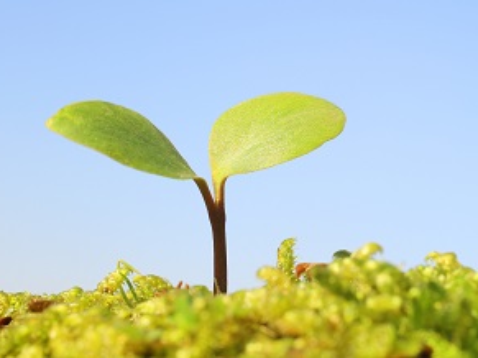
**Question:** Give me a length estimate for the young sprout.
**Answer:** Approx. 2.9 cm

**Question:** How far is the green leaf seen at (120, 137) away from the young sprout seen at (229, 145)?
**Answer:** Approx. 1.2 cm

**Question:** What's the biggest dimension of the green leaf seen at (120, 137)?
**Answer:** Approx. 1.4 cm

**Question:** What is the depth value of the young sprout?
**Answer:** Approx. 14.7 cm

